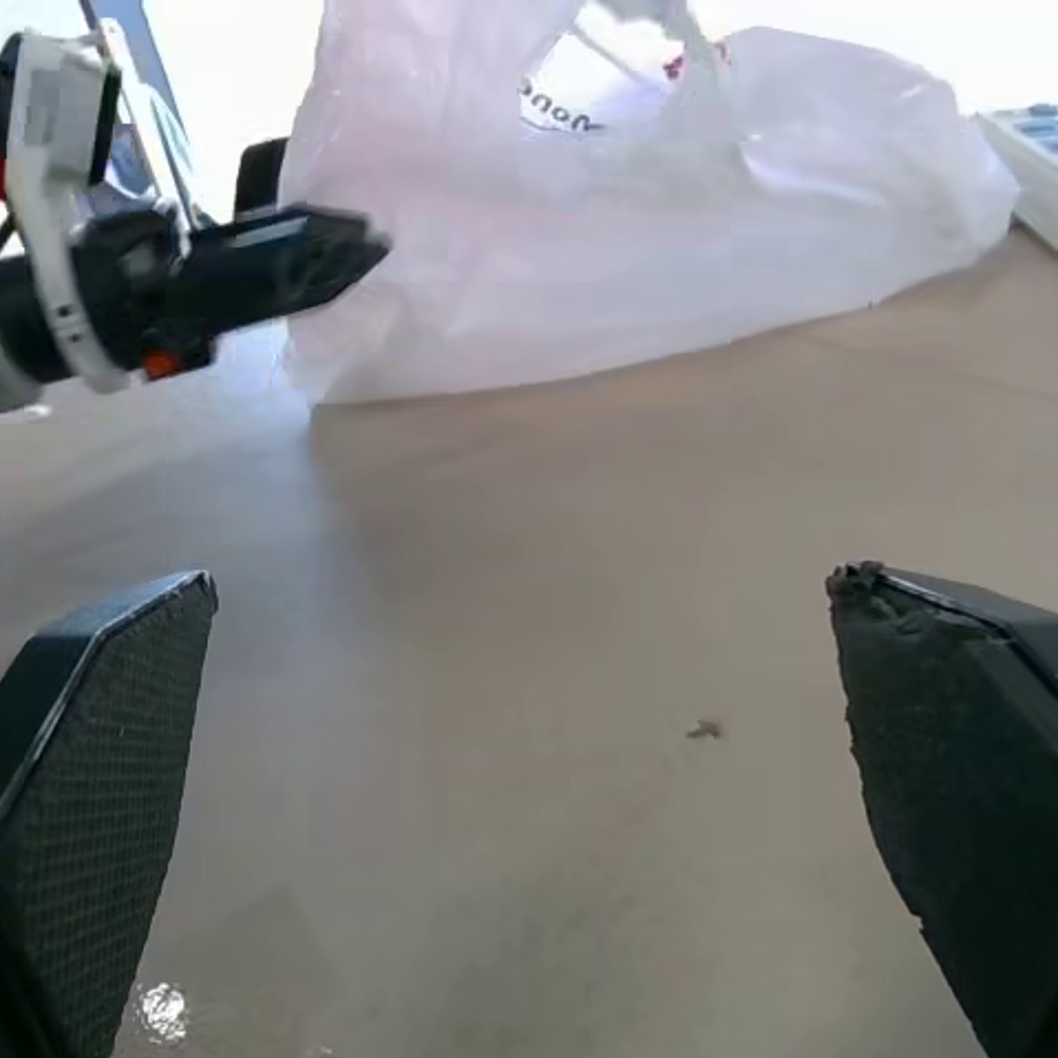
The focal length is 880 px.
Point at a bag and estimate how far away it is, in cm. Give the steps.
Pixel: (805, 177)
Endpoints: (283, 200), (1014, 200)
Size in the image = 1014 - 283 = 731 px
Real size ≈ 32.2 cm
Depth = focal length × real size / size in the image = 880 × 32.2 / 731 = 38.8 cm
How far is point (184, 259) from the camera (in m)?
0.294
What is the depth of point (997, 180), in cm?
38.2
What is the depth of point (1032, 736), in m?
0.065
